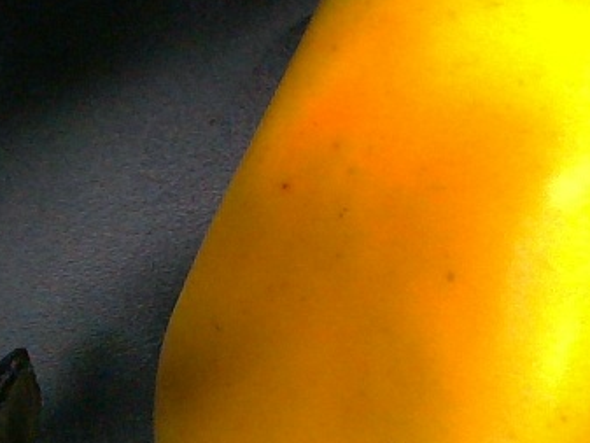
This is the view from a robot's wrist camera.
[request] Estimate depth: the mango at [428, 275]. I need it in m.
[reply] around 0.073 metres
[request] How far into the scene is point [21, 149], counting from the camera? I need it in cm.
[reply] around 12.2 centimetres
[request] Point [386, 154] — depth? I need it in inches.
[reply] around 3.0 inches
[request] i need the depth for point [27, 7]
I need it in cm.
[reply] around 12.3 centimetres
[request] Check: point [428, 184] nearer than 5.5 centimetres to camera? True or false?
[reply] false
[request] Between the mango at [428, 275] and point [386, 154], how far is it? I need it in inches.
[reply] around 0.5 inches
